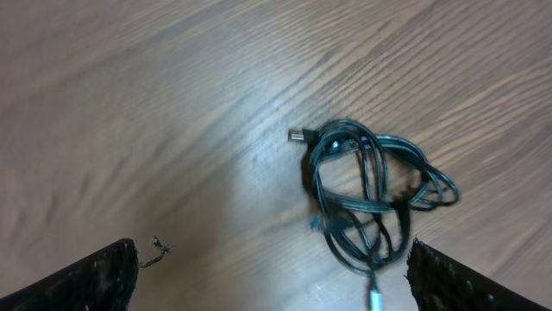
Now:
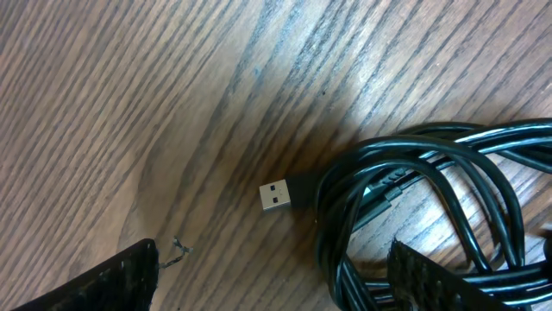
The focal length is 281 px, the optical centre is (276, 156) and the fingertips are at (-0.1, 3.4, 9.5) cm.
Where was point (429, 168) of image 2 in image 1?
[362, 144]
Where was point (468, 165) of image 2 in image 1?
[375, 150]
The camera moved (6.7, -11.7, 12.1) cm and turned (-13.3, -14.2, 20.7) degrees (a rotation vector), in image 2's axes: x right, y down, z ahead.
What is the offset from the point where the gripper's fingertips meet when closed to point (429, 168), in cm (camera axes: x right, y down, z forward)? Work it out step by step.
Match in image 1: (362, 144)
Lens distortion: small
Corrected for the turn = (362, 144) rotated by (13.3, 14.2, -20.7) degrees = (427, 23)
Parallax in y = 23 - 168 = -145 px
Pixels from centre = 23 - 156 = -133 px
Depth = (focal length × move down - pixels from centre × move ahead) / parallax = (281 × (-11.7) - (-133) × 12.1) / (-145) = (-3287.7 - (-1609.3)) / (-145) = -1678.4 / (-145) = 11.6 cm
Right of the camera = (x - centre x) × depth / focal length = (429 - 276) × 11.6 / 281 = 6.3 cm
Down from the camera = (y - centre y) × depth / focal length = (168 - 156) × 11.6 / 281 = 0.5 cm
Offset = (right, down, depth) - fingertips = (6.3, 0.5, 11.6) - (-0.1, 3.4, 9.5) = (6.4, -2.9, 2.1) cm
Between the fingers? no
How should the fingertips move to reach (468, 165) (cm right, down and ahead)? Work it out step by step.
Match in image 1: (375, 150)
Lens distortion: small
Corrected for the turn = (375, 150) rotated by (13.3, 14.2, -20.7) degrees = (446, 23)
Parallax in y = 23 - 165 = -142 px
Pixels from centre = 23 - 156 = -133 px
Depth = (focal length × move down - pixels from centre × move ahead) / parallax = (281 × (-11.7) - (-133) × 12.1) / (-142) = (-3287.7 - (-1609.3)) / (-142) = -1678.4 / (-142) = 11.8 cm
Right of the camera = (x - centre x) × depth / focal length = (468 - 276) × 11.8 / 281 = 8.1 cm
Down from the camera = (y - centre y) × depth / focal length = (165 - 156) × 11.8 / 281 = 0.4 cm
Offset = (right, down, depth) - fingertips = (8.1, 0.4, 11.8) - (-0.1, 3.4, 9.5) = (8.2, -3.0, 2.3) cm
Between the fingers? no
